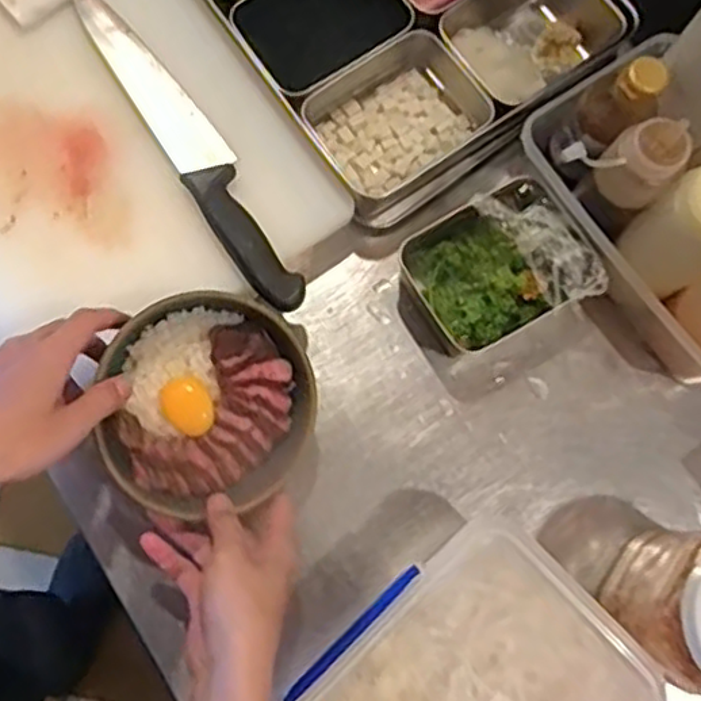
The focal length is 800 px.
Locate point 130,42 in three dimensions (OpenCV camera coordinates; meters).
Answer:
(-0.190, -0.266, 0.653)

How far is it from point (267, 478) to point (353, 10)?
1.295 ft

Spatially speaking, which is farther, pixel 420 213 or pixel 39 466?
pixel 420 213

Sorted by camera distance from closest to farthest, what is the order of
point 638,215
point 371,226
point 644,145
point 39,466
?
point 39,466 < point 644,145 < point 638,215 < point 371,226

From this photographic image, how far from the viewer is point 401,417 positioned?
2.171 ft

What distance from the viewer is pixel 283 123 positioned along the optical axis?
64.3 centimetres

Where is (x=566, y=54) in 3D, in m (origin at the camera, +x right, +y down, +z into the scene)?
(0.194, -0.268, 0.719)

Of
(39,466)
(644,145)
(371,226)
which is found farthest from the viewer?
(371,226)

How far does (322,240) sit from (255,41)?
19.1 cm

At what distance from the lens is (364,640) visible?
0.545 metres

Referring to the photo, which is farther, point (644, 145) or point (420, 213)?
point (420, 213)

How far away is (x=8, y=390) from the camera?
0.482 metres

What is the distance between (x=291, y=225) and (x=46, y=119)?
230 mm

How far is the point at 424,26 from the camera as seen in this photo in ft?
2.184

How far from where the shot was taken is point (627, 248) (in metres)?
0.646

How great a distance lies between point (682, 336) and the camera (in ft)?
2.141

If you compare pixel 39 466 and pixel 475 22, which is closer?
pixel 39 466

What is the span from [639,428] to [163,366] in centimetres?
38.2

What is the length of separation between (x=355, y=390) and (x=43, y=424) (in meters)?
0.261

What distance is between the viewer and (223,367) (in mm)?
585

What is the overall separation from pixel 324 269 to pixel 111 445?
0.231 metres

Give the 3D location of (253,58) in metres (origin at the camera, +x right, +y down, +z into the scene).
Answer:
(-0.083, -0.251, 0.660)

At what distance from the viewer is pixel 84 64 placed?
0.650m
